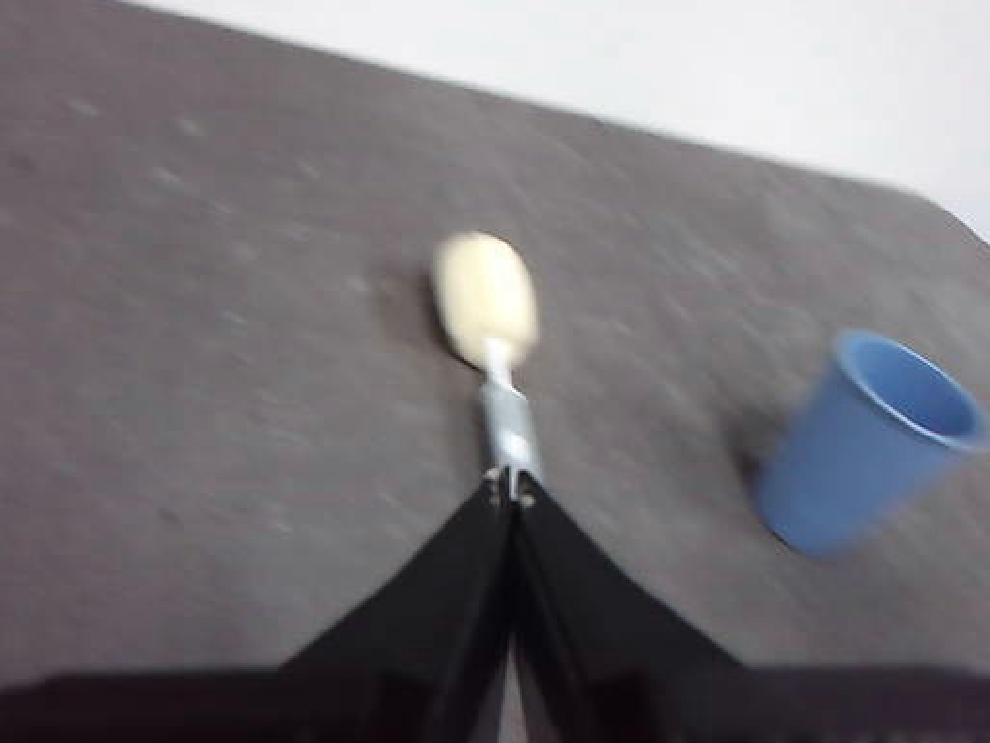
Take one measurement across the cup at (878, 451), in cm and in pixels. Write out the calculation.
Real size ≈ 12.3 cm
Edge pixels: (821, 554), (929, 363)
Size in the image = √((929 - 821)² + (554 - 363)²) = 219 px
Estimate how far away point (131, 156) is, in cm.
54.5
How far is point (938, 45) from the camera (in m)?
0.995
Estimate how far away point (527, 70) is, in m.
0.871
